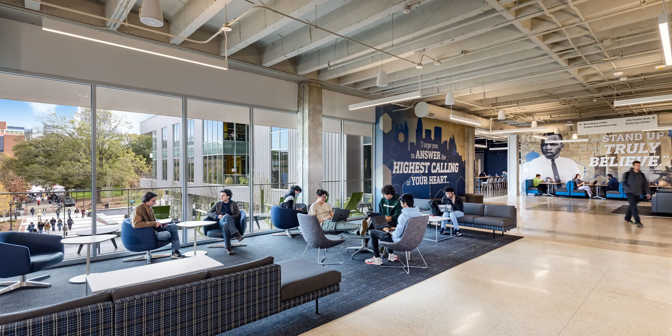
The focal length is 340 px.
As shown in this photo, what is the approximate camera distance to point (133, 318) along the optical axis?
6.93 feet

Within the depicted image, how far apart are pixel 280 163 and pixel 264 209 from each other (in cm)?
120

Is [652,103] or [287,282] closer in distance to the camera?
[287,282]

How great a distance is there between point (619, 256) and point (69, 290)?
7.92 meters

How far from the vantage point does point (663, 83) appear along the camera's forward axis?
9047mm

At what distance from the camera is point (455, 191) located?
13.4 metres

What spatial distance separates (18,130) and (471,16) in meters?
6.94

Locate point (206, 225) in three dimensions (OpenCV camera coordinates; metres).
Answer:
(-2.17, 0.96, 5.69)

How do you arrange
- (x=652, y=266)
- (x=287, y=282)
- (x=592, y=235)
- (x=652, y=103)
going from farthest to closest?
(x=652, y=103) → (x=592, y=235) → (x=652, y=266) → (x=287, y=282)

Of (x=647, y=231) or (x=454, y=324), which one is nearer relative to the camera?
(x=454, y=324)

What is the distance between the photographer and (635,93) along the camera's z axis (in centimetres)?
1059

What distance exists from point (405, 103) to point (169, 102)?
7.21m

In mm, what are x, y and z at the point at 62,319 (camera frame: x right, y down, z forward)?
(-1510, 837, 1864)

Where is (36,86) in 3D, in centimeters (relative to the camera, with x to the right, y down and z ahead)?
(-442, -120, 498)

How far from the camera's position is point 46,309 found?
1867mm

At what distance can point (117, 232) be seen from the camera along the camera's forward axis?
212 inches

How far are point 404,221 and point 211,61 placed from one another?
3.54m

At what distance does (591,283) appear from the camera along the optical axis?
4.23 meters

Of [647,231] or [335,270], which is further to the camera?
[647,231]

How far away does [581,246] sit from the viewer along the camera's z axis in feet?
20.2

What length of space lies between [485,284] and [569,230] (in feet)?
16.7

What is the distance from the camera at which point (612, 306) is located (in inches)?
140

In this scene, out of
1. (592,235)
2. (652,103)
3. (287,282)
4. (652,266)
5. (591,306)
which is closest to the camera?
(287,282)
